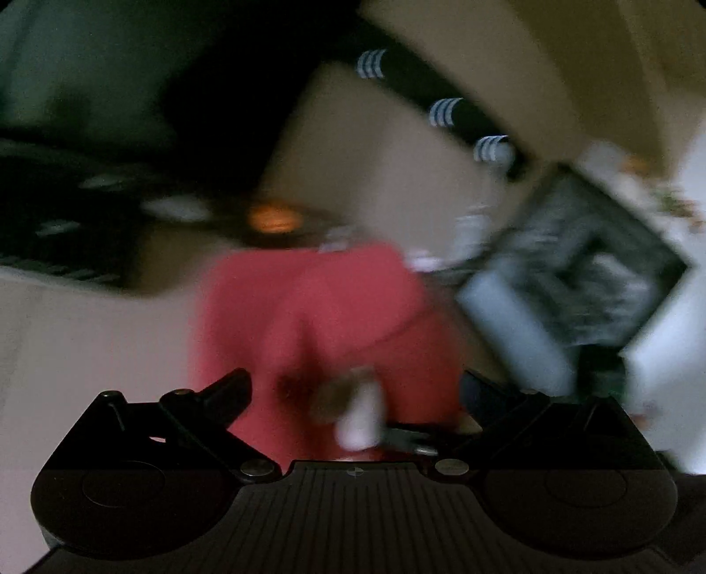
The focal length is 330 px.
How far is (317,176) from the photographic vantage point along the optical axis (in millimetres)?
491

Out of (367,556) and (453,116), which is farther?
(453,116)

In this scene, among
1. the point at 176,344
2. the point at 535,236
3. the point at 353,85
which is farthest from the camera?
the point at 535,236

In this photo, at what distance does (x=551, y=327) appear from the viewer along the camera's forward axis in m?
0.515

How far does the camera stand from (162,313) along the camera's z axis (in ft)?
0.916

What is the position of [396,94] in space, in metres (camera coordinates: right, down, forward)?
(0.060, -0.288, 0.433)

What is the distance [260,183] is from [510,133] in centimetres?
46.5

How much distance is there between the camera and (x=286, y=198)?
495 mm

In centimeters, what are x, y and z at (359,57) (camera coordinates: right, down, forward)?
(0.3, -31.6, 37.4)

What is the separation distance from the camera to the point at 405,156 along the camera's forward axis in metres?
0.514

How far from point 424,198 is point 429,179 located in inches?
1.55

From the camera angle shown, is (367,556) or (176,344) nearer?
(367,556)

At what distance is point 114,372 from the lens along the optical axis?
0.206m

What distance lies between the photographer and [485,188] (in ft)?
1.976

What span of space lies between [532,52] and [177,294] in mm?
676

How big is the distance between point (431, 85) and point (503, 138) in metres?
0.180

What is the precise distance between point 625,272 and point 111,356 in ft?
2.336

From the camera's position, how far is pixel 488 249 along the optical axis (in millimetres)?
656

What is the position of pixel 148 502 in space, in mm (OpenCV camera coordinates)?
(-39, 40, 41)

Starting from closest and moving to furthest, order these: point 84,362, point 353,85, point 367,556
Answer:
point 367,556
point 84,362
point 353,85

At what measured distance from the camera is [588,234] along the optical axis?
0.481 meters

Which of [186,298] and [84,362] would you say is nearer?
[84,362]

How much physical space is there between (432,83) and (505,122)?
0.577 ft
